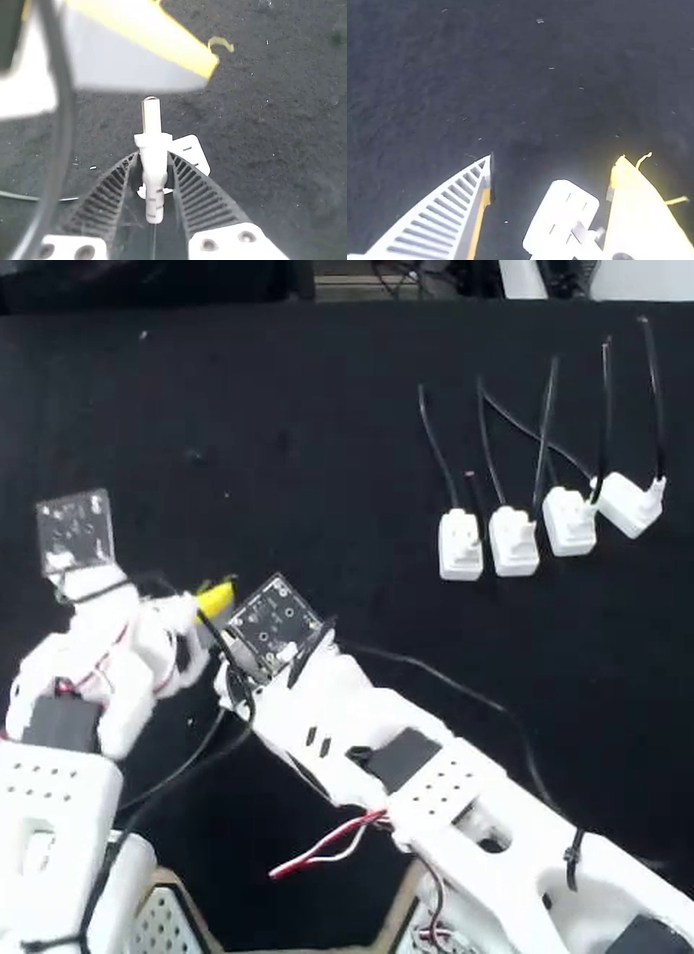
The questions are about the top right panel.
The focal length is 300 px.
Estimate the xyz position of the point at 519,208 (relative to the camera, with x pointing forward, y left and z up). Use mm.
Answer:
(199, 1, -52)

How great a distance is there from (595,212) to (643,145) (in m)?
0.068

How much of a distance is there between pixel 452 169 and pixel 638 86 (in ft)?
0.540

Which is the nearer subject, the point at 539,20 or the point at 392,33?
the point at 392,33

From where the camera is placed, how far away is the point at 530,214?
0.199 metres

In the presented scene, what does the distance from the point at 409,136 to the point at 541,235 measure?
10.3cm

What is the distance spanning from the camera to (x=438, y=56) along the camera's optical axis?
0.698ft

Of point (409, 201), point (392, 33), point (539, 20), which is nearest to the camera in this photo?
point (409, 201)

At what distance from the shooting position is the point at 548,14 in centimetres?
24.6

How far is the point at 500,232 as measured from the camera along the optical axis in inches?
7.56

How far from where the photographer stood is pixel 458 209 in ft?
0.319

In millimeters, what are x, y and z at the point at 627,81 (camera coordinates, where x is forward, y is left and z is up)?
(248, -89, 41)

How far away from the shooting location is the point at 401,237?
8.5 centimetres

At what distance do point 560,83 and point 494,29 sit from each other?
6.6 cm

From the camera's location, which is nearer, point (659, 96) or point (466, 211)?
point (466, 211)

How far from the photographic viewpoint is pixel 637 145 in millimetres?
233

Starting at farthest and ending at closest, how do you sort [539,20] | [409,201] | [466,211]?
[539,20], [409,201], [466,211]

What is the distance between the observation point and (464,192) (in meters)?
0.104

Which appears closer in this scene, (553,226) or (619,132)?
(553,226)

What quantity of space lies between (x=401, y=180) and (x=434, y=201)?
0.097 m

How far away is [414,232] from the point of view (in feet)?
0.285

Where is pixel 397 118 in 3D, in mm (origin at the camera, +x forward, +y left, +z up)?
(195, 80, 7)

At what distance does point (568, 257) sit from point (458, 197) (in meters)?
0.107
